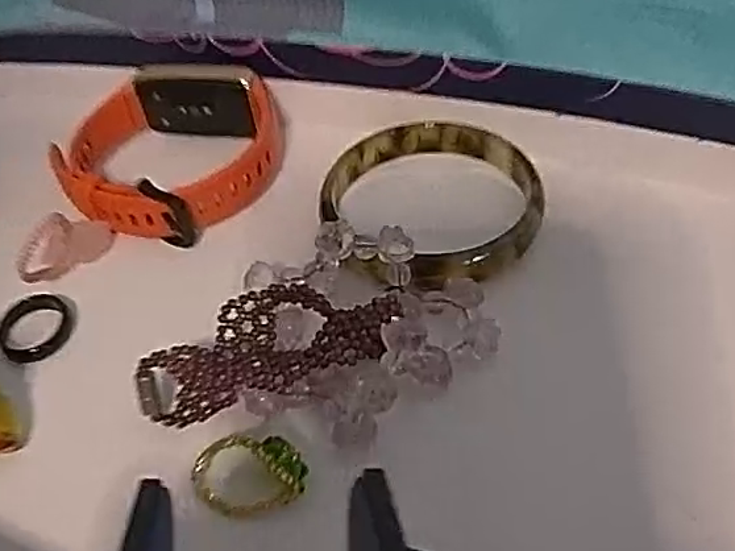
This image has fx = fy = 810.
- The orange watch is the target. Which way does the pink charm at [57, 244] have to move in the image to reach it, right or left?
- Right.
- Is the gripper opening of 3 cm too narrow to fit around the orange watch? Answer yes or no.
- Yes.
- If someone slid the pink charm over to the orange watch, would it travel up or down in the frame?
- Up.
